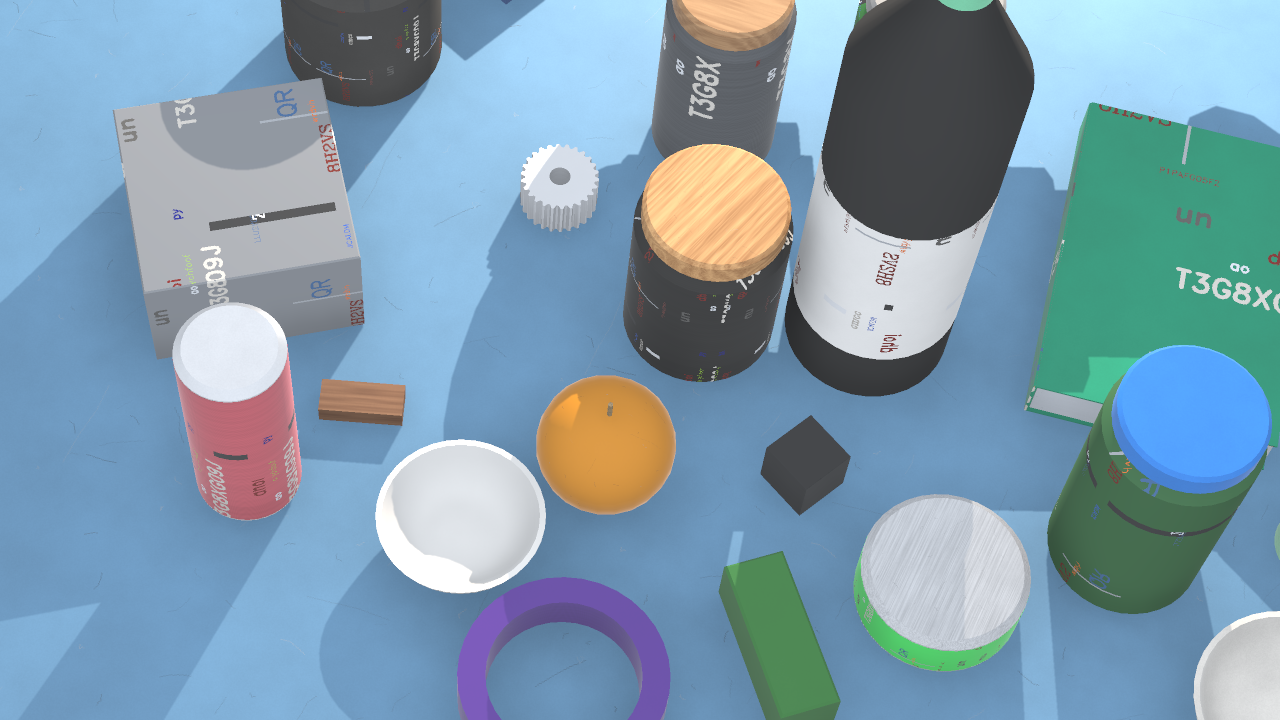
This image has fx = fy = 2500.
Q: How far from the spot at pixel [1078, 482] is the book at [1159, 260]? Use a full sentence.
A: A string stretched from the book at [1159, 260] to the spot at pixel [1078, 482] would measure 0.2 meters.
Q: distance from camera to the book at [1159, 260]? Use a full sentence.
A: The distance from the camera to the book at [1159, 260] is 1.3 meters.
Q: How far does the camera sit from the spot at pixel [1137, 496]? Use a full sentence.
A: In camera coordinates, the spot at pixel [1137, 496] has a depth of 1.2 meters.
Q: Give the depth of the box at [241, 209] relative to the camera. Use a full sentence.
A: The camera is separated from the box at [241, 209] by 1.3 meters.
